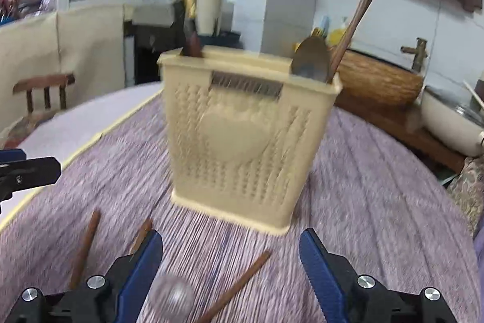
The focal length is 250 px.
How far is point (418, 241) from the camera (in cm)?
23.7
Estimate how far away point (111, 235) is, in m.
0.22
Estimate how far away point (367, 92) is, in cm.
64.3
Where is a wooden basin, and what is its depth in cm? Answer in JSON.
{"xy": [379, 82], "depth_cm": 59.8}
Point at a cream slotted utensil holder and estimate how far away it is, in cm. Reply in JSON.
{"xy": [246, 134], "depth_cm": 19.0}
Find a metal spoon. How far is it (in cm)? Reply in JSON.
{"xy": [174, 299], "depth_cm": 17.6}
